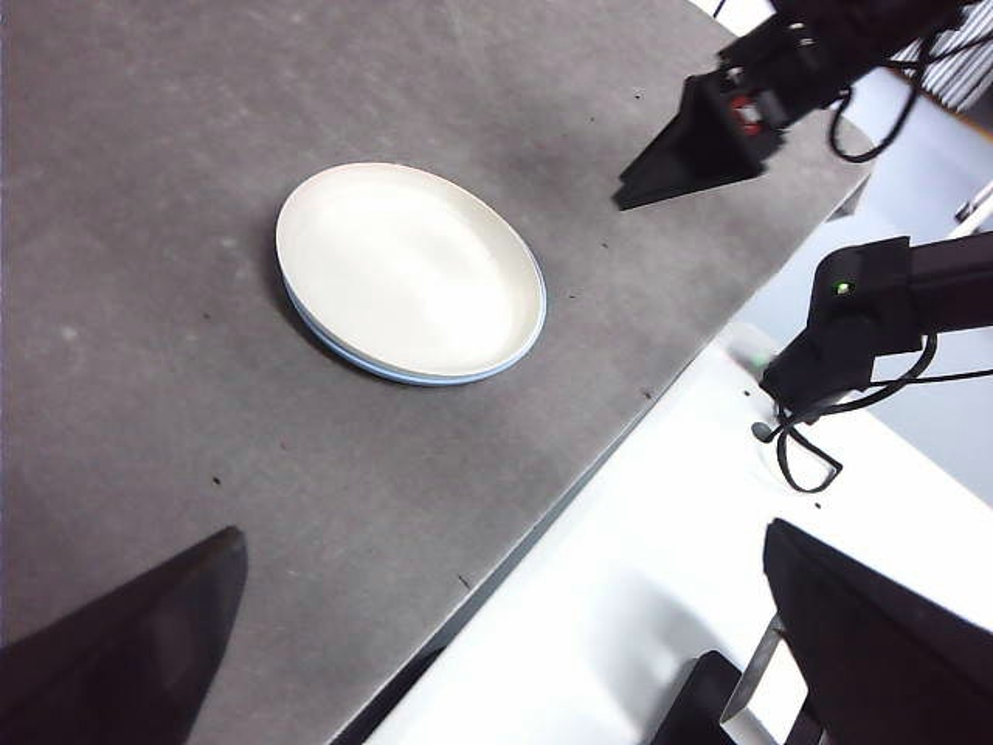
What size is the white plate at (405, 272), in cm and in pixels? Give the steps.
Real size ≈ 20.7 cm
Edge pixels: (280, 211), (536, 339)
Apparent size = sqrt((536 - 280)^2 + (339 - 211)^2) = 286 px
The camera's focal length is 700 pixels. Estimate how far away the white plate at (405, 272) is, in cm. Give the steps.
Distance from the camera = focal length * real size / apparent size = 700 * 20.7 / 286 = 50.7 cm
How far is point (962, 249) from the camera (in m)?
0.47
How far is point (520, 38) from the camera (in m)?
0.80
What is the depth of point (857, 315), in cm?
50.5
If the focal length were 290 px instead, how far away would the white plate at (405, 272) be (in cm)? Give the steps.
Distance from the camera = focal length * real size / apparent size = 290 * 20.7 / 286 = 21.0 cm
